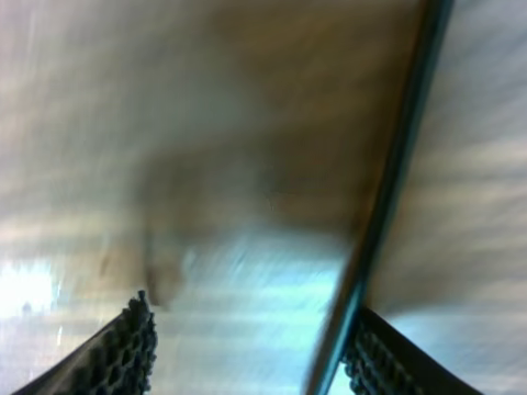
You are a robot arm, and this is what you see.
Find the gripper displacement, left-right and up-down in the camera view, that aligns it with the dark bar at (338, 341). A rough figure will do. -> 0.02 m right, then 0.01 m down.
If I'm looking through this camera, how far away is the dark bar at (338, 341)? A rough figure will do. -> 0.10 m.
